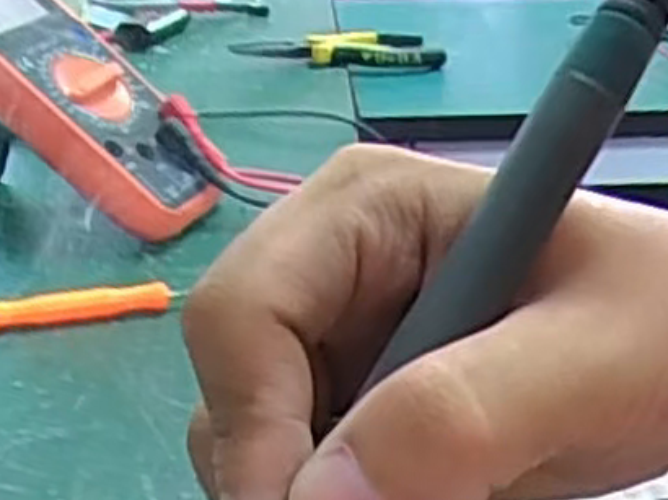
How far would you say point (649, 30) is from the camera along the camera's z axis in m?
0.202

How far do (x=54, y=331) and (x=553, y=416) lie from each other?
342mm

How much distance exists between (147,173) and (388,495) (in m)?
0.402

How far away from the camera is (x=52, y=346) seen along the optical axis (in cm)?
47.5

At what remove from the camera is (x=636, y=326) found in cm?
19.2

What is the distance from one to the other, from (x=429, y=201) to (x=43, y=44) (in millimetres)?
402

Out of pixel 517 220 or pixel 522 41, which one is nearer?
pixel 517 220

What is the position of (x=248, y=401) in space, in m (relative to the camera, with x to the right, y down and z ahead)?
(-0.014, 0.024, 0.186)

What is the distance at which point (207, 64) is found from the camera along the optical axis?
2.736 ft

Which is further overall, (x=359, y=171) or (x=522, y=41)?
(x=522, y=41)

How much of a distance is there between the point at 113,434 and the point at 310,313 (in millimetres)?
246

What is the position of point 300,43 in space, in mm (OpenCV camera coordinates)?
(-24, -151, 839)

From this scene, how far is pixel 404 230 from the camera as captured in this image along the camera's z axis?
0.205 m

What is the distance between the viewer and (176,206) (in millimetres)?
561

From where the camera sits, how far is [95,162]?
21.55 inches

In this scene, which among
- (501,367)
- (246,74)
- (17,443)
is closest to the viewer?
(501,367)

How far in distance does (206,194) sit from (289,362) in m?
0.394

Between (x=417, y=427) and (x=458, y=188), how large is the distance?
5.4cm

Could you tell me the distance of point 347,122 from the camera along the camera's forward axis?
710mm

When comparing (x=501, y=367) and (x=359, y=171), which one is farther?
(x=359, y=171)

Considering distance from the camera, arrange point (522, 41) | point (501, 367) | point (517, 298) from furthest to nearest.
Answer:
point (522, 41) → point (517, 298) → point (501, 367)

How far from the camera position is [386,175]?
20.8 centimetres

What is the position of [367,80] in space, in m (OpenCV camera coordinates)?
(0.024, -0.122, 0.826)
